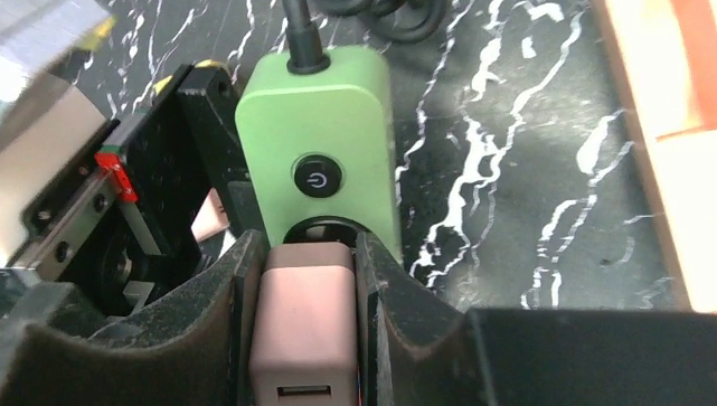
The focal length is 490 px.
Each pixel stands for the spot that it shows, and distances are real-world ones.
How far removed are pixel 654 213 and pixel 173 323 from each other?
246mm

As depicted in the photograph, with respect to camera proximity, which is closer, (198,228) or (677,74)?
(677,74)

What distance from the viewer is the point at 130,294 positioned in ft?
0.55

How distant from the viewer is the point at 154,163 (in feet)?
0.53

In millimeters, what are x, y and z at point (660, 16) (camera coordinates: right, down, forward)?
(144, -89, 233)

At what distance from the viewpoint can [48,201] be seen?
13.3 centimetres

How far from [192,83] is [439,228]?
17.0 centimetres

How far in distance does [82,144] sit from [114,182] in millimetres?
15

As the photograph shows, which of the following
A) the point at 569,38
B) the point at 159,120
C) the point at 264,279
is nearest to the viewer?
the point at 264,279

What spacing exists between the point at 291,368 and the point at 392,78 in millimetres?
217

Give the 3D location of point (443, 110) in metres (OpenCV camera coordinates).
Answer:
(0.049, -0.054, 0.283)

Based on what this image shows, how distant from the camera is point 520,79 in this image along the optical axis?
267 mm

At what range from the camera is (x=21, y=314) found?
107 millimetres

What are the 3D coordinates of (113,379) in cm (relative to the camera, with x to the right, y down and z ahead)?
(-2.5, 1.8, 4.9)

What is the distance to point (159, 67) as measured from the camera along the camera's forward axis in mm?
345

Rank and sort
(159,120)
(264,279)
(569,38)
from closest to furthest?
(264,279), (159,120), (569,38)

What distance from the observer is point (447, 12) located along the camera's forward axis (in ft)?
0.90

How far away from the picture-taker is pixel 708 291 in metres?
0.23

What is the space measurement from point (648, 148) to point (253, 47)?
23.6 centimetres

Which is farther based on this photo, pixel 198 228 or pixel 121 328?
pixel 198 228

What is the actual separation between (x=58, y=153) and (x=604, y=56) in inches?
9.93

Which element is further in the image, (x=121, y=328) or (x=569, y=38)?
(x=569, y=38)

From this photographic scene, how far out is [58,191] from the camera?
136mm
